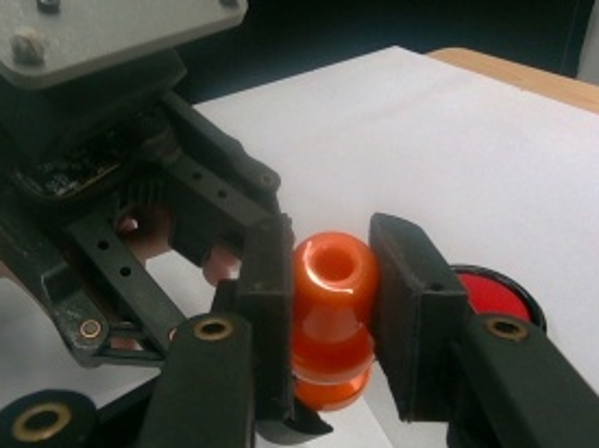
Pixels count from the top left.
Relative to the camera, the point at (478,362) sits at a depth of 67 mm.
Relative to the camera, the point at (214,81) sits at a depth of 618 mm.
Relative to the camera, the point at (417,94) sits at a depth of 474 mm.
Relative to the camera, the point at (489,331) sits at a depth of 70 mm.
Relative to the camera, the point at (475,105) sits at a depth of 442 mm.
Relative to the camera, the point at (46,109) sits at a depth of 104 mm.
